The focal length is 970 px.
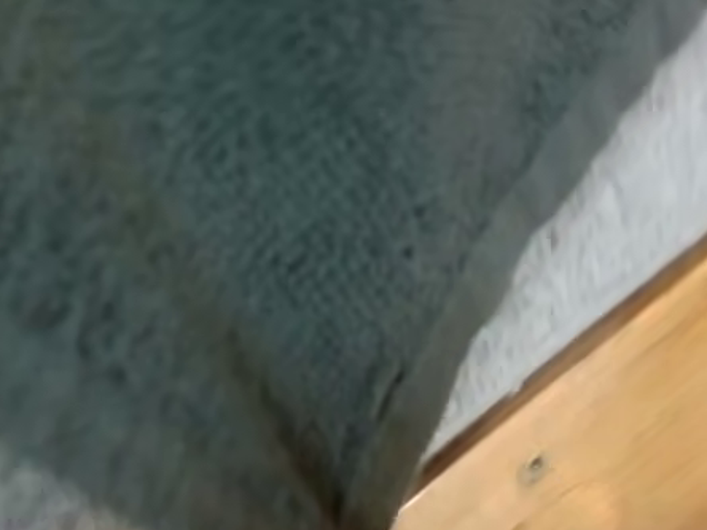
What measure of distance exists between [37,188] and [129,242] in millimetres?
11

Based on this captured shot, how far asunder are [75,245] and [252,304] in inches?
0.90

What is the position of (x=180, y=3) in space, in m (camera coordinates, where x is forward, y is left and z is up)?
(0.087, 0.015, 0.023)

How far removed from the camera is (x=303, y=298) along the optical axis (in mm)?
110

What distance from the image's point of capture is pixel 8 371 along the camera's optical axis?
0.09m

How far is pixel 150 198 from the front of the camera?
94 millimetres

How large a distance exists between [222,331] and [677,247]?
0.260 feet

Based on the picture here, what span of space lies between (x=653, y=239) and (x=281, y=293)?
6.5cm

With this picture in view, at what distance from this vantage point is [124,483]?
0.337 ft

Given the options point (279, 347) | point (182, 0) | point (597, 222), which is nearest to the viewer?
point (182, 0)

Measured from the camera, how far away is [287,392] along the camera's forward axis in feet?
0.37

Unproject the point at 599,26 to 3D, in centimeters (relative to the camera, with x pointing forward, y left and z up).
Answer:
(12.1, -3.0, 2.9)

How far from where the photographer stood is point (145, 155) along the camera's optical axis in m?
0.09

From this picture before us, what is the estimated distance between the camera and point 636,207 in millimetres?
141

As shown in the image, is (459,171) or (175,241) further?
(459,171)

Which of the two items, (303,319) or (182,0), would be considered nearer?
(182,0)

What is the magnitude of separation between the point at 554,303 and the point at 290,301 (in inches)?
1.84

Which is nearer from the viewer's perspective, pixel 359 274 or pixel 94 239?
pixel 94 239

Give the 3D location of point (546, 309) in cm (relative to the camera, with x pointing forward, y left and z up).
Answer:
(13.9, -2.8, -0.6)

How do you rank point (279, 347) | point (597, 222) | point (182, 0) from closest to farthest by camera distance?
point (182, 0), point (279, 347), point (597, 222)

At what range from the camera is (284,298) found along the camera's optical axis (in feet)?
0.36

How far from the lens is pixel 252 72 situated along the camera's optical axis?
95 millimetres
